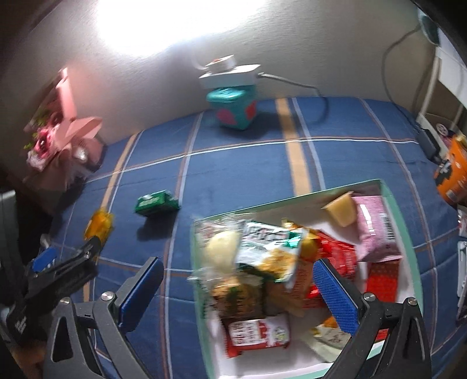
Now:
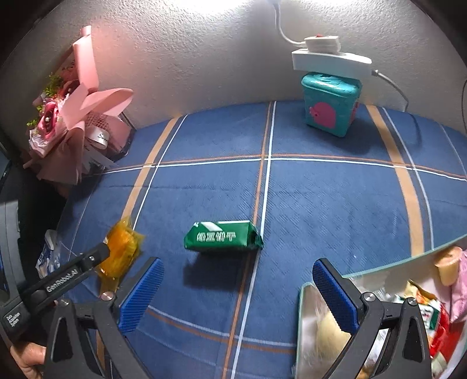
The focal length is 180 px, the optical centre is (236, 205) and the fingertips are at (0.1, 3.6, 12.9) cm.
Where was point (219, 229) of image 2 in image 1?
[150, 197]
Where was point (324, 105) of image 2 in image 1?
[224, 110]
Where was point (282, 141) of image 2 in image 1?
[200, 141]
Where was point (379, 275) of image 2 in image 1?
[249, 214]
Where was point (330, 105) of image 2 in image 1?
[227, 109]
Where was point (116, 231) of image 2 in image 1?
[96, 215]
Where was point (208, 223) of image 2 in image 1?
[145, 196]
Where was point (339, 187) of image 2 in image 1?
[234, 164]
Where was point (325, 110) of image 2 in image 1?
[225, 113]
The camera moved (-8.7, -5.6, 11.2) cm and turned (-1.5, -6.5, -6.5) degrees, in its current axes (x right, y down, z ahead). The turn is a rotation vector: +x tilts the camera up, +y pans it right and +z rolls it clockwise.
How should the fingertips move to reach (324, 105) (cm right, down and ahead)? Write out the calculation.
Match in image 1: (224, 110)
Lens distortion: too large to triangulate
Depth by eye ≈ 19.7 cm
Right of the camera ≈ 12.0 cm
Down from the camera ≈ -13.8 cm
From the fingertips = (right, down, depth) - fingertips = (12.0, -13.8, 19.7) - (0.1, 3.6, 12.9) = (11.9, -17.4, 6.8) cm
If I closed now, would that point be between the fingertips? no
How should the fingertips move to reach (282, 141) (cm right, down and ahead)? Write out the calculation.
Match in image 1: (200, 141)
Lens distortion: too large to triangulate
Depth by eye ≈ 25.0 cm
Right of the camera ≈ 6.9 cm
Down from the camera ≈ -9.5 cm
From the fingertips = (right, down, depth) - fingertips = (6.9, -9.5, 25.0) - (0.1, 3.6, 12.9) = (6.8, -13.1, 12.1) cm
If I closed now, would that point be between the fingertips? no
